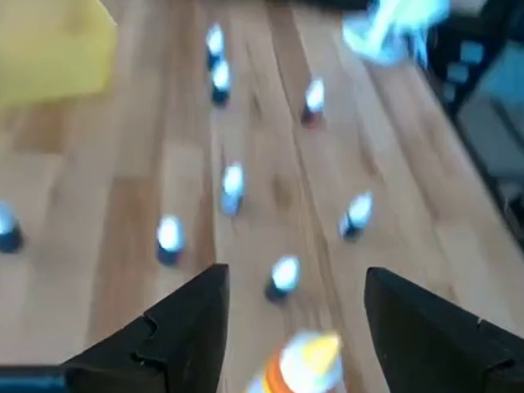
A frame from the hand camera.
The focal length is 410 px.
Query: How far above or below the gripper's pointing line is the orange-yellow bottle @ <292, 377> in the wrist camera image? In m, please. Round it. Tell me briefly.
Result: Approximately 0.08 m down.
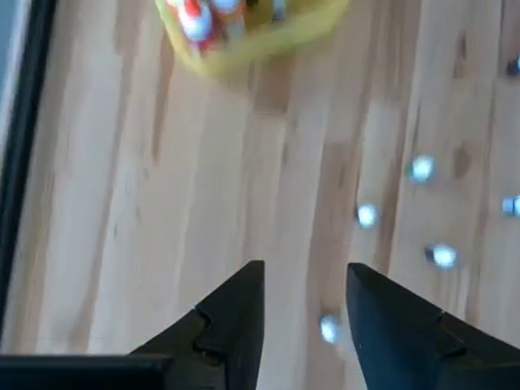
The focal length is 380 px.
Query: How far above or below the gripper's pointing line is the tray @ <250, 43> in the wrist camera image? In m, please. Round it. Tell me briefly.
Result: Approximately 0.09 m up.
